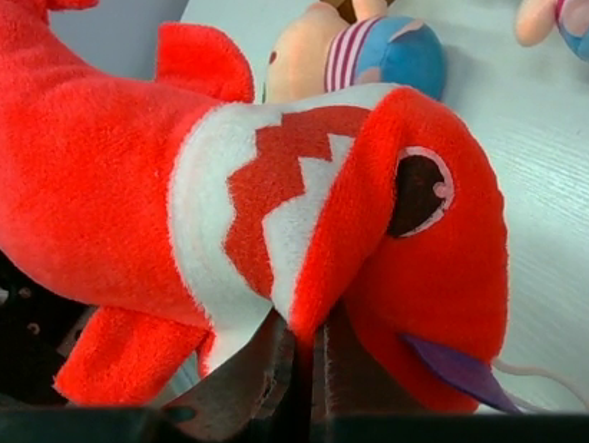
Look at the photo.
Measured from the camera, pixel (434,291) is 14.1 centimetres away.
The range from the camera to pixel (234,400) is 7.9 centimetres.
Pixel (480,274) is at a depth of 14.3 centimetres.
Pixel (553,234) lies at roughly 35.5 centimetres from the camera.
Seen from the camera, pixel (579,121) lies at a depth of 35.9 centimetres.
